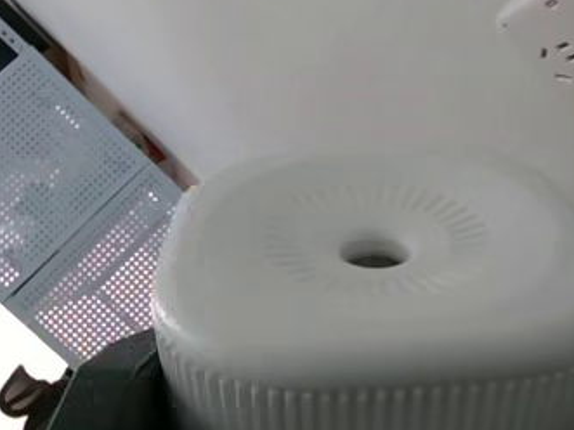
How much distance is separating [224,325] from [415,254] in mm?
26

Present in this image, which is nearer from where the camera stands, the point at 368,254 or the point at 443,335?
the point at 443,335

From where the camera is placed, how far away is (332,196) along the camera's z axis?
96mm

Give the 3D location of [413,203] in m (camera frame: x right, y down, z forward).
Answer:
(0.018, -0.001, 0.094)

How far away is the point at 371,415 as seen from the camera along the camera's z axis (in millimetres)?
67

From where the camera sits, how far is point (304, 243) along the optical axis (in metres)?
0.085

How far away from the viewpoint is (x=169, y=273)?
0.080 meters

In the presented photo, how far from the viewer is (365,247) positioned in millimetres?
88

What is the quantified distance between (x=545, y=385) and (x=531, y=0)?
0.225 m

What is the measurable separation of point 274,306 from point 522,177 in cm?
4.5

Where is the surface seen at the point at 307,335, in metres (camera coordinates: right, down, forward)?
(0.002, 0.012, 0.069)

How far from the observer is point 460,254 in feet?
0.266

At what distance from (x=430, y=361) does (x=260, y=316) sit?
0.018 meters

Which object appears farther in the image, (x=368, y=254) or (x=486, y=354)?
(x=368, y=254)

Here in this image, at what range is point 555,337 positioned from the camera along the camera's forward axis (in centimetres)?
6.9

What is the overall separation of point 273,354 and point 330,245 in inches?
0.83

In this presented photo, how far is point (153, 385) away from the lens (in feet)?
0.264

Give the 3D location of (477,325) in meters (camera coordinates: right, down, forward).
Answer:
(0.020, 0.011, 0.068)

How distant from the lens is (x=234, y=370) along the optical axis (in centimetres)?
6.9

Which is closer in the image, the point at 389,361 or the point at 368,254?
the point at 389,361
